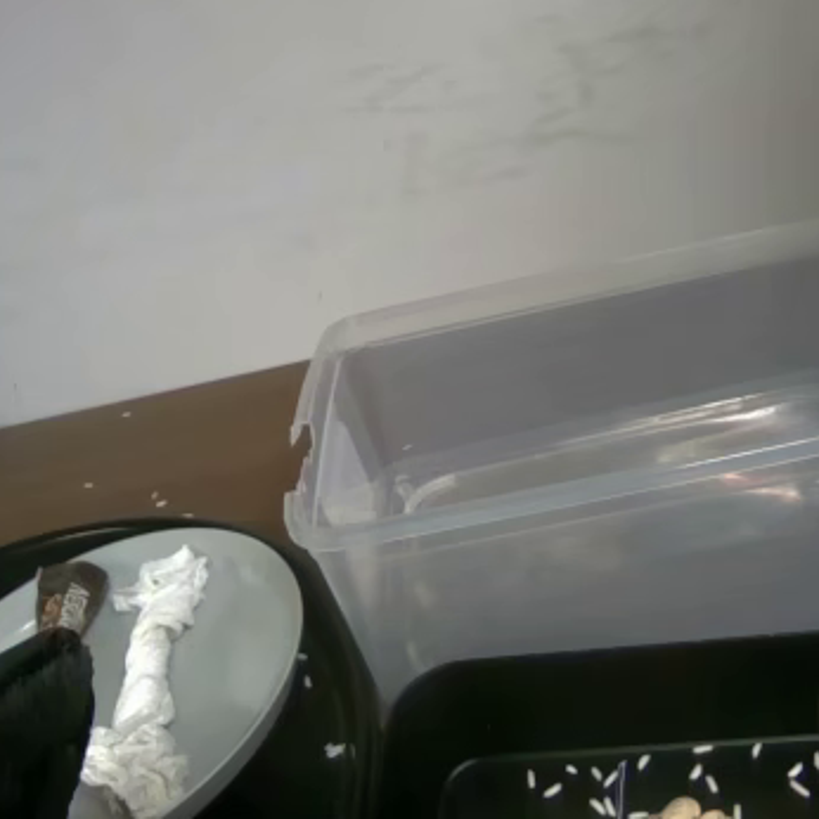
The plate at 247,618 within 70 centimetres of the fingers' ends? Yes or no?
Yes
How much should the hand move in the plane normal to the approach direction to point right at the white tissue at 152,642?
The gripper should go 0.139 metres to the left and 0.180 metres down.
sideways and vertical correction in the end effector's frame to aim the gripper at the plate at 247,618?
The sideways and vertical offset from the gripper's axis to the plate at 247,618 is 0.100 metres to the left and 0.182 metres down.
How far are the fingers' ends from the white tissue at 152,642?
0.302 metres, roughly.
